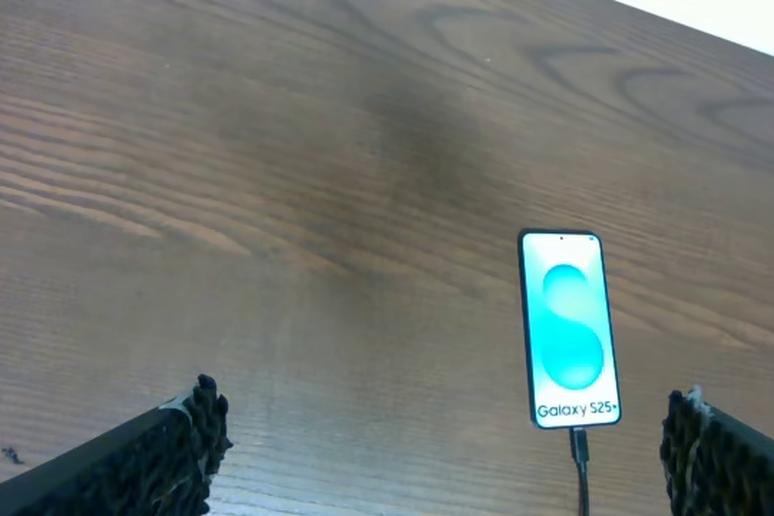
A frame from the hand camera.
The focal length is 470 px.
| finger-to-phone at (574, 381) gap | 298 mm |
